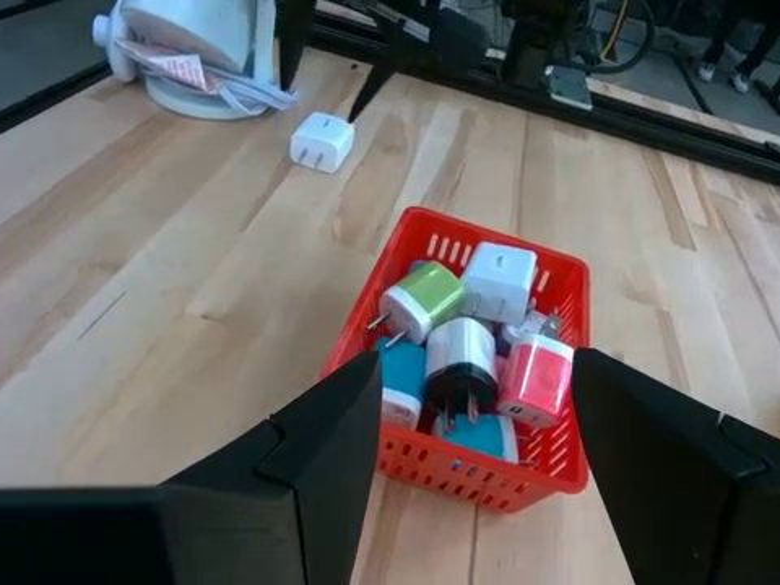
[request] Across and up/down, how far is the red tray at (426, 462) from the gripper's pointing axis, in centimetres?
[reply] To center the red tray at (426, 462) on the tool axis, the gripper moves 1.6 cm to the left and 8.9 cm down.
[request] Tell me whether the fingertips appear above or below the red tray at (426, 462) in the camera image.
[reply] The fingertips appear above the red tray at (426, 462) in the camera image.
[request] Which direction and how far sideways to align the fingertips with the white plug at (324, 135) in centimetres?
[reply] 10.2 cm to the left, more or less.
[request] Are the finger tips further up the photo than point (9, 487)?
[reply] Yes.
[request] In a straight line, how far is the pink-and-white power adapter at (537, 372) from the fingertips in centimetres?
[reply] Roughly 13.7 cm.
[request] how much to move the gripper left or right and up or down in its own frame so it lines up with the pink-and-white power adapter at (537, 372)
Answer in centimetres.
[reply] Go 3.3 cm to the right and 6.5 cm down.
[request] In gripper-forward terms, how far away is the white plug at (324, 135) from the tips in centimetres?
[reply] Around 33.3 cm to go.
